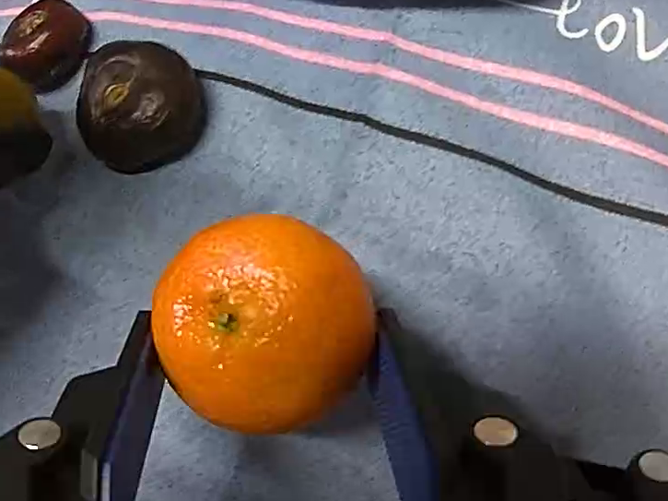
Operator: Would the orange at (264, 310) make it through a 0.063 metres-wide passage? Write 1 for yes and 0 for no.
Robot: 1
